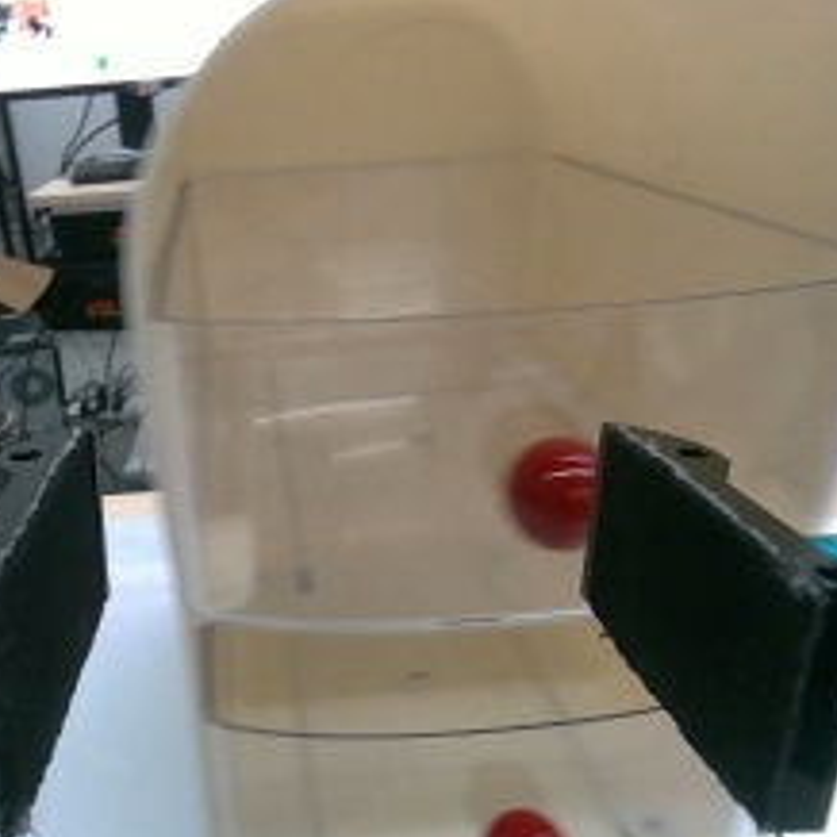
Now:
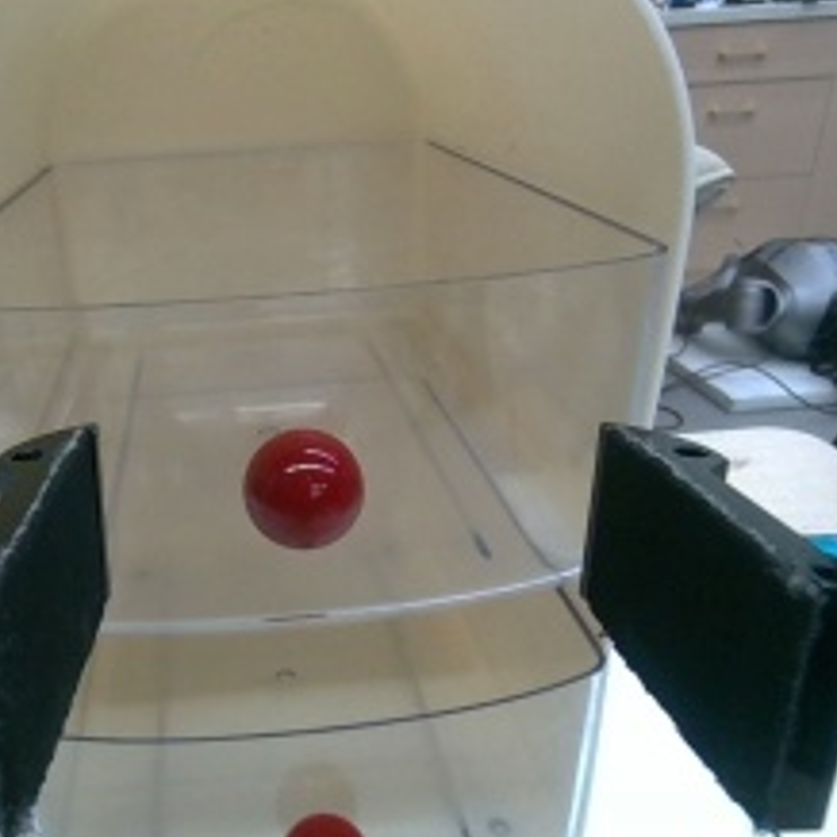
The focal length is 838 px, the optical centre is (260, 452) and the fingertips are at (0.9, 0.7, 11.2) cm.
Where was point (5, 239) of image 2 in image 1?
[182, 250]
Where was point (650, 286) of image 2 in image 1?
out of view
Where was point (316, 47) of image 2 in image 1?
[448, 65]
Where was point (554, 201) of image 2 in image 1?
[737, 218]
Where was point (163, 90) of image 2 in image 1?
[299, 106]
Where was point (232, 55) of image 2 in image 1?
[366, 72]
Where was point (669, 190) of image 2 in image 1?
out of view
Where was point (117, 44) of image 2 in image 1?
[257, 61]
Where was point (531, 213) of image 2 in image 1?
[702, 230]
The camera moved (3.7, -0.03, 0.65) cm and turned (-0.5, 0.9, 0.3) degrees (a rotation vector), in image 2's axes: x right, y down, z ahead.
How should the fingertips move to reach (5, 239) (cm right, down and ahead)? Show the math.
Match in image 1: (182, 250)
Lens distortion: small
With the camera's turn undone = (182, 250) rotated by (0.5, -0.9, -0.3) degrees = (167, 242)
Parallax in x = 167 - 5 = 162 px
Pixels from centre = 167 - 260 = -93 px
Depth = (focal length × move right - pixels from centre × move ahead) / parallax = (838 × 3.7 - (-93) × 0.65) / 162 = (3100.6 - (-60.45)) / 162 = 3161.05 / 162 = 19.5 cm
Right of the camera = (x - centre x) × depth / focal length = (5 - 260) × 19.5 / 838 = -5.9 cm
Down from the camera = (y - centre y) × depth / focal length = (239 - 452) × 19.5 / 838 = -5.0 cm
From the fingertips = (right, down, depth) - fingertips = (-5.9, -5.0, 19.5) - (0.9, 0.7, 11.2) = (-6.8, -5.7, 8.3) cm
Is that point where the fingertips would close? no
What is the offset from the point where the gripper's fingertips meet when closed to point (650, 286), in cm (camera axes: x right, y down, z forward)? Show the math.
Match in image 1: out of view, so can't triangulate
Depth ≈ 13.4 cm
Right of the camera = (x - centre x) × depth / focal length = (650 - 260) × 13.4 / 838 = 6.2 cm
Down from the camera = (y - centre y) × depth / focal length = (286 - 452) × 13.4 / 838 = -2.7 cm
From the fingertips = (right, down, depth) - fingertips = (6.2, -2.7, 13.4) - (0.9, 0.7, 11.2) = (5.3, -3.4, 2.2) cm
Is that point where the fingertips would close? no
